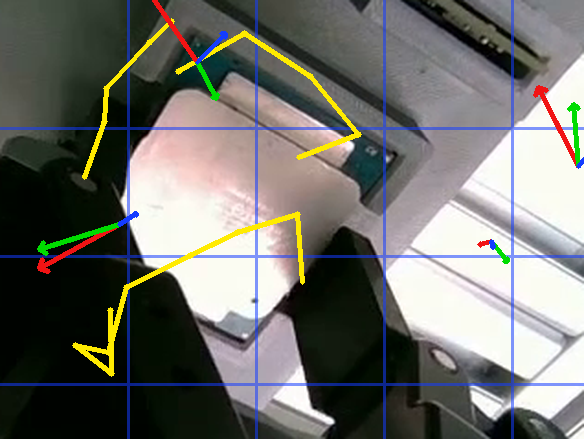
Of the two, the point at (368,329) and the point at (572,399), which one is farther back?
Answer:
Of the point at (368,329) and the point at (572,399), the one farther from the camera is the point at (572,399).
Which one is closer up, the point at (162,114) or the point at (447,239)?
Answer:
Between the point at (162,114) and the point at (447,239), the one that comes first in depth is the point at (162,114).
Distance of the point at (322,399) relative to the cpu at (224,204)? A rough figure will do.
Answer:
Taking depth into account, the cpu at (224,204) and the point at (322,399) are 0.04 m apart.
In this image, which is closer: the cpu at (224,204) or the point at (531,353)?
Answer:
From the camera's viewpoint, the closer of the cpu at (224,204) and the point at (531,353) is the cpu at (224,204).
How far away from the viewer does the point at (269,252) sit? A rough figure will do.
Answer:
In this image, the depth of the point at (269,252) is roughly 0.15 m.
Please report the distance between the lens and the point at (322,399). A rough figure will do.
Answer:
The distance between the lens and the point at (322,399) is 0.14 m.
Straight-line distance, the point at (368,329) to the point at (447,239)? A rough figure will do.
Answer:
The segment joining the point at (368,329) and the point at (447,239) has a length of 0.05 m.
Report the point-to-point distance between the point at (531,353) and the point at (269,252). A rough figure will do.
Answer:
Measured point to point, the point at (531,353) and the point at (269,252) are 0.09 m apart.
